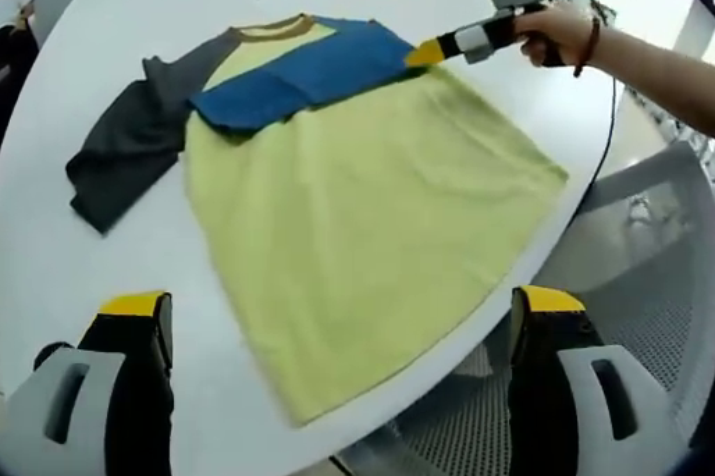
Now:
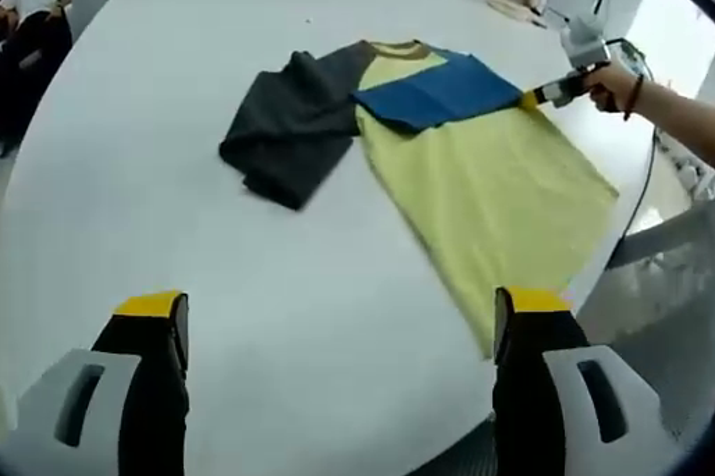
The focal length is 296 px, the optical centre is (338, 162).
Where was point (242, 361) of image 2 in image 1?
[207, 317]
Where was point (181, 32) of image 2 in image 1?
[139, 24]
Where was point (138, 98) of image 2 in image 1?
[102, 90]
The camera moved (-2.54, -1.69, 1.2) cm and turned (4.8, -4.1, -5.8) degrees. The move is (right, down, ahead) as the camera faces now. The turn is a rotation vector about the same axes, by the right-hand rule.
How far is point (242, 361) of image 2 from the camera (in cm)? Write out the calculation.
In image 1: (207, 317)
Lens distortion: too large to triangulate
Depth by eye ~ 14.6 cm
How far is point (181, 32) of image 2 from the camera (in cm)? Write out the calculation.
In image 1: (139, 24)
Lens distortion: too large to triangulate
Depth by eye ~ 42.9 cm
